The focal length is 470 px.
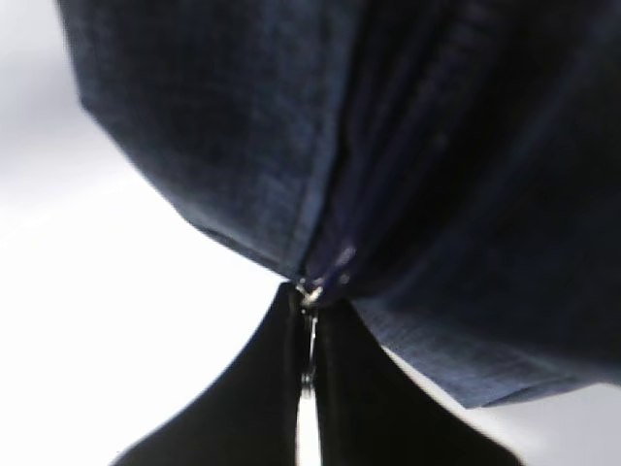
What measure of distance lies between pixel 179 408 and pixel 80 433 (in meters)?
0.038

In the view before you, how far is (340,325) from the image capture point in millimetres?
94

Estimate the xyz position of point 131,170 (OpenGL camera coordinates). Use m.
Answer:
(-0.078, 0.019, -0.205)

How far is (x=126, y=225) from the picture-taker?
19.8cm

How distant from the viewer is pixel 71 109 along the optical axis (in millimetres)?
217

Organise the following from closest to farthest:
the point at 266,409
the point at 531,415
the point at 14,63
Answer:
the point at 266,409, the point at 531,415, the point at 14,63

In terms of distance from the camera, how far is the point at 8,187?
0.206 meters

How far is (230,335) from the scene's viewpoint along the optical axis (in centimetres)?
18.3

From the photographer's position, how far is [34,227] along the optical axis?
0.656 ft

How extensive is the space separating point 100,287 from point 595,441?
7.48 inches

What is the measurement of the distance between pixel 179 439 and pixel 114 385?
13.7cm

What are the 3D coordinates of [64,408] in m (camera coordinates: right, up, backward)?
(-0.092, -0.072, -0.179)

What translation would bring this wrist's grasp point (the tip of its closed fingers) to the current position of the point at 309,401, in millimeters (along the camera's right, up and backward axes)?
(0, -43, -54)

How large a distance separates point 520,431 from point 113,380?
149mm

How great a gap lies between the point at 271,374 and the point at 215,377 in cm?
11.0

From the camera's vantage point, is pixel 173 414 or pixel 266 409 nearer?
pixel 266 409

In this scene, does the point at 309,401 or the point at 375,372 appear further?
the point at 309,401

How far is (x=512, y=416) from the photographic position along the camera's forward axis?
0.168 metres

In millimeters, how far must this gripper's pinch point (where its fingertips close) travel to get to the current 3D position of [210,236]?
85

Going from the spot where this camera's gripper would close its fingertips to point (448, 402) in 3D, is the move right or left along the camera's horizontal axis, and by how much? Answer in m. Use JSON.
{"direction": "right", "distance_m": 0.050}

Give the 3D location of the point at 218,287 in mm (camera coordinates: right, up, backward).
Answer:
(-37, -29, -188)

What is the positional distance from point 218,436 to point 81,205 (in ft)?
0.549

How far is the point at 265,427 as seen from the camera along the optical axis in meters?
0.063

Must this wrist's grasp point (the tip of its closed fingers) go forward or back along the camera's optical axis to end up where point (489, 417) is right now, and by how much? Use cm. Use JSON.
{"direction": "forward", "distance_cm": 4.8}

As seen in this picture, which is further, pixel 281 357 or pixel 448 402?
pixel 448 402

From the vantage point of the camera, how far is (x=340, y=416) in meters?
0.066

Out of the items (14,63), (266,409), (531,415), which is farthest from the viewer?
(14,63)
